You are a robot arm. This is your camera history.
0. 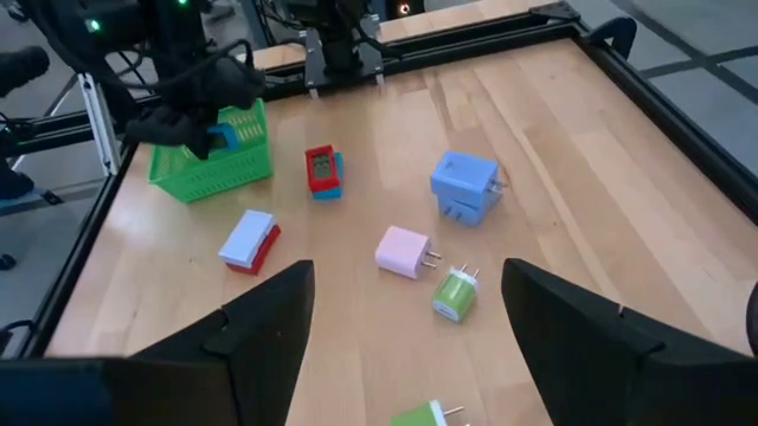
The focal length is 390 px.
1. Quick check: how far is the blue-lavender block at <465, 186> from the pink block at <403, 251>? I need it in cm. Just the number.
8.7
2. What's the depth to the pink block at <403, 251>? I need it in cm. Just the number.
36.9
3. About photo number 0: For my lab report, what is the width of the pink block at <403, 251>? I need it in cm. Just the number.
4.5
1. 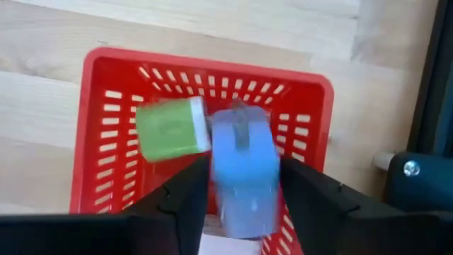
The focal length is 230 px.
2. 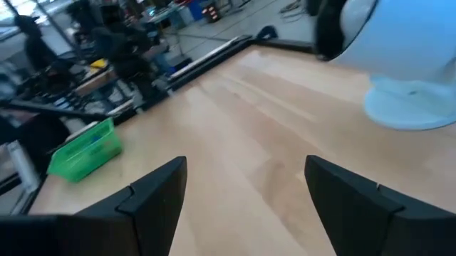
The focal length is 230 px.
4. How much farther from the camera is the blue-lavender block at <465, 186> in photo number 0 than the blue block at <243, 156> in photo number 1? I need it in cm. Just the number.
26.7
